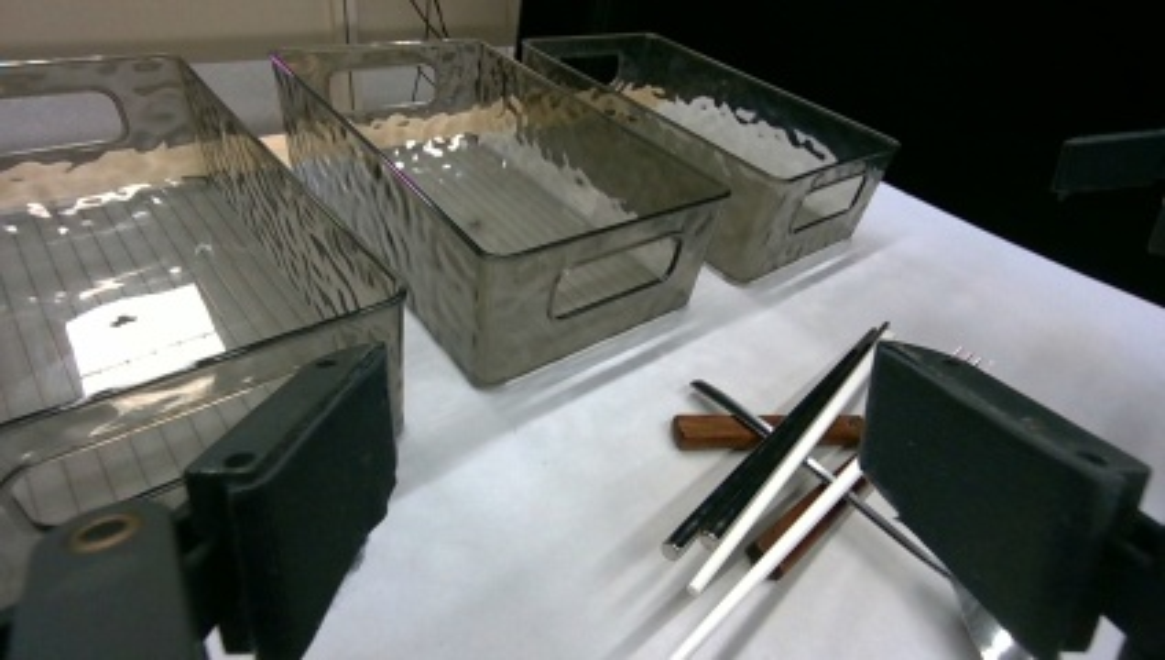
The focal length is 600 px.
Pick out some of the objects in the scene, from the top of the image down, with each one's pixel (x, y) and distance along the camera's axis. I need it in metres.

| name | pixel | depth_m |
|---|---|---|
| clear gray plastic bin | [800, 177] | 0.348 |
| clear gray plastic bin | [526, 226] | 0.400 |
| clear gray plastic bin | [163, 273] | 0.306 |
| white chopstick | [858, 378] | 0.322 |
| brown wooden chopstick | [691, 433] | 0.270 |
| white chopstick | [847, 479] | 0.244 |
| black chopstick | [718, 512] | 0.224 |

